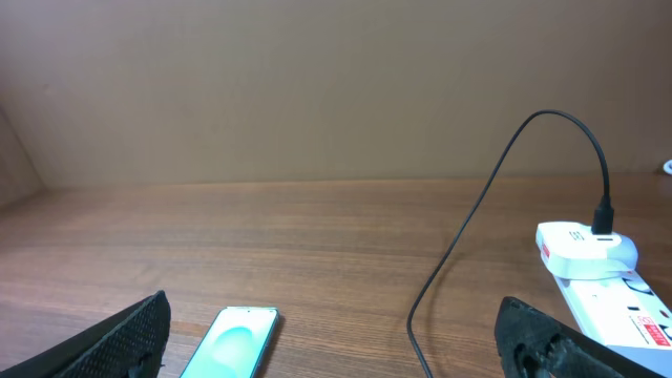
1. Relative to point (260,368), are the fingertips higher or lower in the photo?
higher
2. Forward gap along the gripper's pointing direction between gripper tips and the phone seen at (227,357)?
5.6 in
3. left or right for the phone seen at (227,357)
left
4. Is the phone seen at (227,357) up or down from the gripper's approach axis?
down
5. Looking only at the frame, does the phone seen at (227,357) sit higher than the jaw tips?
no
